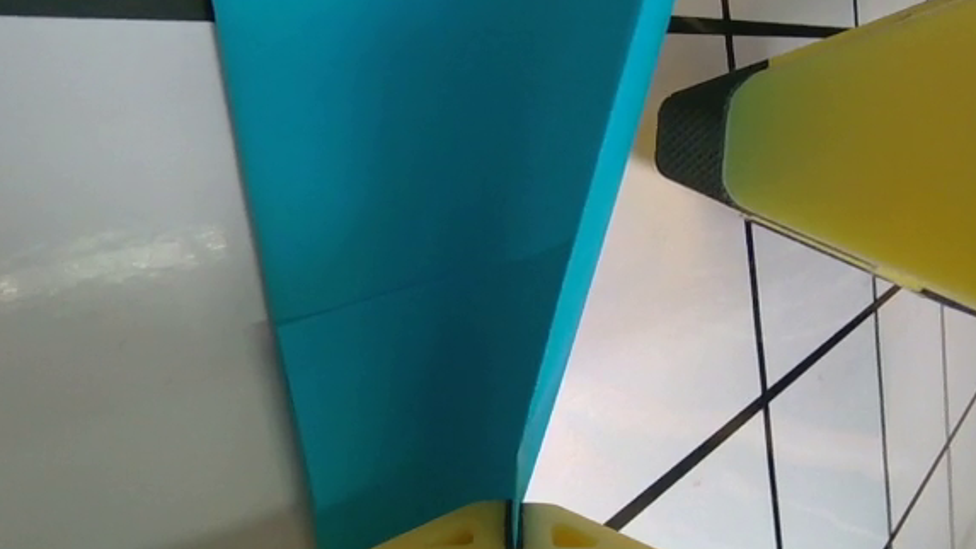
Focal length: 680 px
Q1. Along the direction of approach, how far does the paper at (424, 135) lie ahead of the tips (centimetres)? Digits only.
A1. 2.1

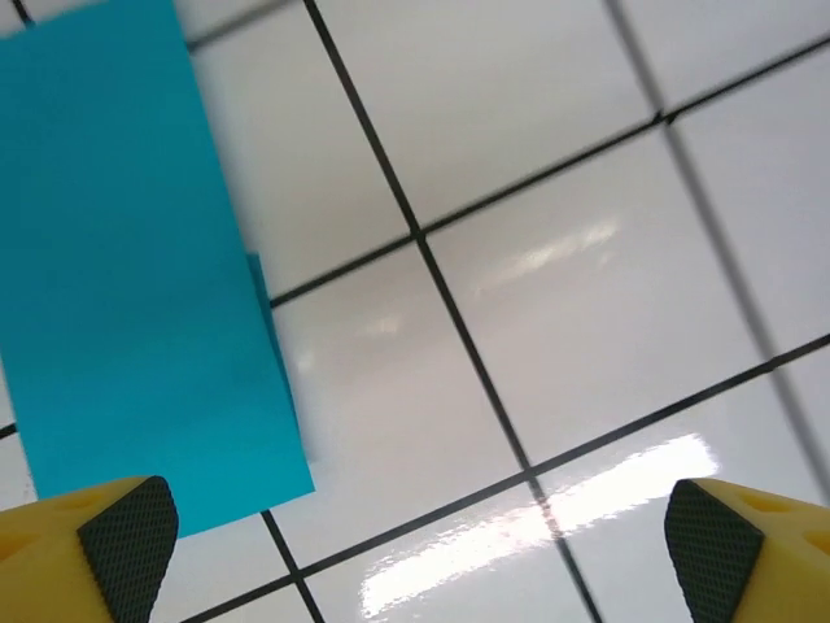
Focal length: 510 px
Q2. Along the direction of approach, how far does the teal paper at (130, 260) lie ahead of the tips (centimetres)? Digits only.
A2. 10.8

